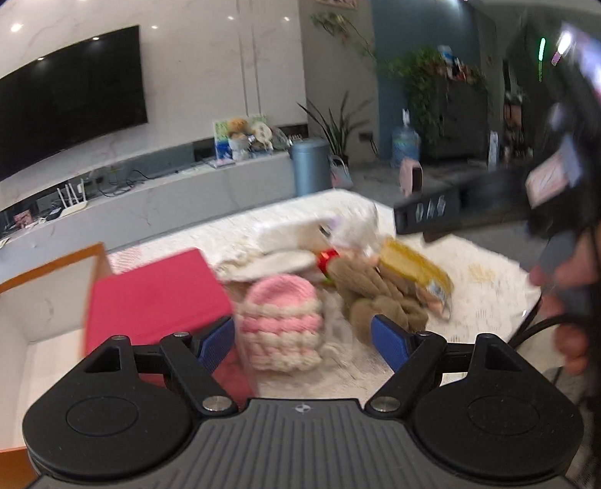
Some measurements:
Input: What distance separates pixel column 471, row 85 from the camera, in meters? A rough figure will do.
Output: around 2.40 m
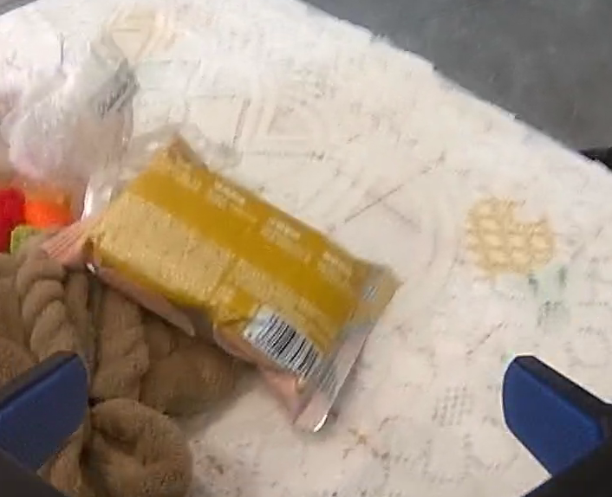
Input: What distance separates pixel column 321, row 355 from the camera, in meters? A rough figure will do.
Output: around 0.25 m
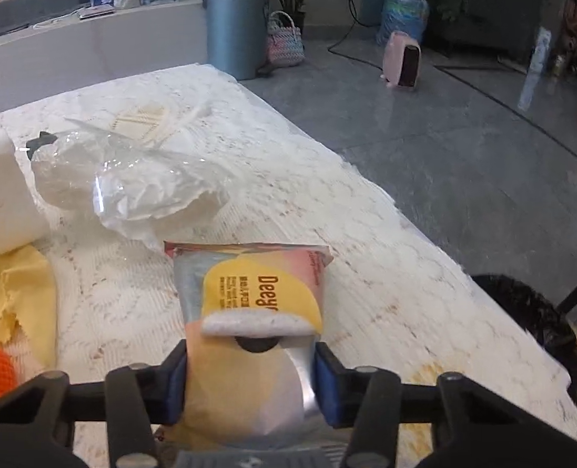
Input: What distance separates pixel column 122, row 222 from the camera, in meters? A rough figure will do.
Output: around 0.18 m
